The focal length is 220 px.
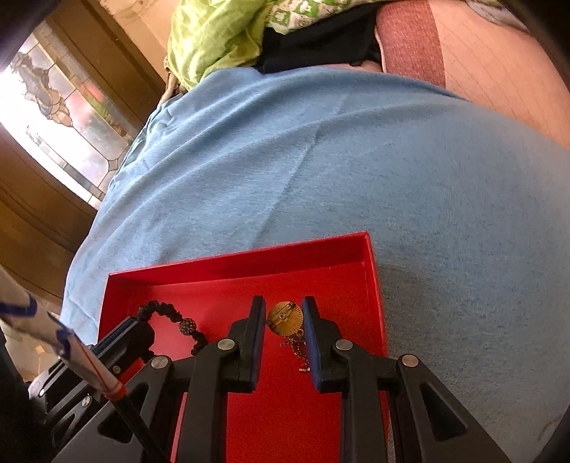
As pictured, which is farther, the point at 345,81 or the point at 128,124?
the point at 128,124

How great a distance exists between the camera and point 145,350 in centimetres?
11.0

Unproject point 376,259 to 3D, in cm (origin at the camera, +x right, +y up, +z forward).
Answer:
(6.3, -0.9, 13.6)

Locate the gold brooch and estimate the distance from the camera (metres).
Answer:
(285, 318), 0.121 metres

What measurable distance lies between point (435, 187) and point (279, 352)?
0.559ft

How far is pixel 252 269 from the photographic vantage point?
14.6 cm

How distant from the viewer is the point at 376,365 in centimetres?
7.0

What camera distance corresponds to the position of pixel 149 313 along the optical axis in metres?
0.125

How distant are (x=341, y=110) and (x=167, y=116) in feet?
1.241

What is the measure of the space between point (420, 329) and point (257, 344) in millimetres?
98

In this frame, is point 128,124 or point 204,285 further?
point 128,124

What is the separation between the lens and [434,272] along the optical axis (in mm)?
117

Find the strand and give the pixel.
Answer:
[167,315]

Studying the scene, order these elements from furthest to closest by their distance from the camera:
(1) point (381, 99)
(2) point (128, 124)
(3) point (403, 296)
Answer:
1. (2) point (128, 124)
2. (1) point (381, 99)
3. (3) point (403, 296)

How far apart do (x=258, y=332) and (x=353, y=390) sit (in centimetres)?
4.8

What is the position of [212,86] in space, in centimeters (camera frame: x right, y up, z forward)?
(-13.2, 30.6, 32.3)

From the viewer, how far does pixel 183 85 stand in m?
0.400

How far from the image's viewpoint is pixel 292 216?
174 mm

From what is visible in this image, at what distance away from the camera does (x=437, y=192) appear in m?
0.138
